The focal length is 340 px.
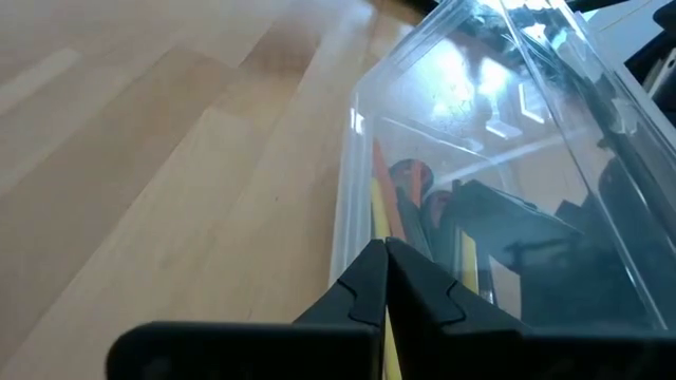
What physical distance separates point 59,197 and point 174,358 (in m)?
0.179

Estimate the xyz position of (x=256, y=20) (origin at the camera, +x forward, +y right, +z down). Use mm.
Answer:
(325, -81, -166)

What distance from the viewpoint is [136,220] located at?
177 millimetres

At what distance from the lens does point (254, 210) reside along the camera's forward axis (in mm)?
209

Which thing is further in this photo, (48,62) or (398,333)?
(48,62)

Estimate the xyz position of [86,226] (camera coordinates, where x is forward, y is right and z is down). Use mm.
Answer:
(165, -124, 16)

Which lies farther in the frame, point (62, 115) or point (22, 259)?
point (62, 115)

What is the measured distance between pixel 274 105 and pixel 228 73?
4.4cm

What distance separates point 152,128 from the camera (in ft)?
0.695

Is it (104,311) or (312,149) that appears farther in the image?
(312,149)

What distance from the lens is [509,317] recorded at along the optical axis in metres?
0.060

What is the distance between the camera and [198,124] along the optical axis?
0.228m

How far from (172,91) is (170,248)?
11.9cm

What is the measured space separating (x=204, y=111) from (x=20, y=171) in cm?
10.5

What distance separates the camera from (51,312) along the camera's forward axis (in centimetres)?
14.1

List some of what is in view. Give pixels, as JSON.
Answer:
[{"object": "hinged lid", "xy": [507, 100]}]

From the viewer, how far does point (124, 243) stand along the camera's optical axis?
0.551ft

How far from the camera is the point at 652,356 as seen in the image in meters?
0.033
